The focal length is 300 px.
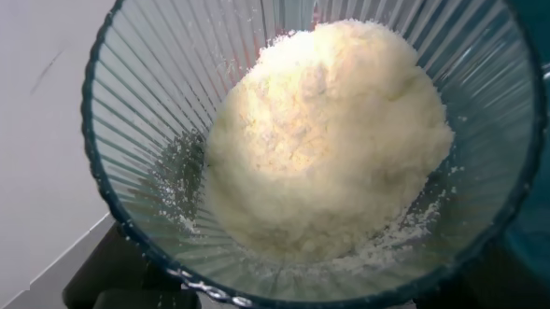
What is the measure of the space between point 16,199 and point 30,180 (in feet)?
0.207

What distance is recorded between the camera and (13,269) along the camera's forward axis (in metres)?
0.682

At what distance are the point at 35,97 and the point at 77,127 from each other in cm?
6.3

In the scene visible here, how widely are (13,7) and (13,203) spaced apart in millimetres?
362

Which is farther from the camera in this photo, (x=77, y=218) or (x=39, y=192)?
(x=77, y=218)

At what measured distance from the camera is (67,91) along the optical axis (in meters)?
0.380

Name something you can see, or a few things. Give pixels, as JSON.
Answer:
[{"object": "powder", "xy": [325, 140]}, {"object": "cup", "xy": [157, 160]}]

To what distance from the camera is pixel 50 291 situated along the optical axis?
2.241 ft

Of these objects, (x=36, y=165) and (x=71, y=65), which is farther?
(x=36, y=165)

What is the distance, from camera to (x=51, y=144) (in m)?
0.432

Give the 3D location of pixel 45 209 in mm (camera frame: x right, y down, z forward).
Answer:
(-434, 104, 547)

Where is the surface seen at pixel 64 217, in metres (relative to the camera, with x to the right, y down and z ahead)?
(-0.421, 0.127, 0.582)

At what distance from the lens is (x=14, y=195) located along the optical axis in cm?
49.4

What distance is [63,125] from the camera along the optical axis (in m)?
0.413

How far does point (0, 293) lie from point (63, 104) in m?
0.719

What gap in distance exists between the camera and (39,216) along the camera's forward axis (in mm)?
557

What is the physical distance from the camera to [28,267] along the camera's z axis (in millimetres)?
694
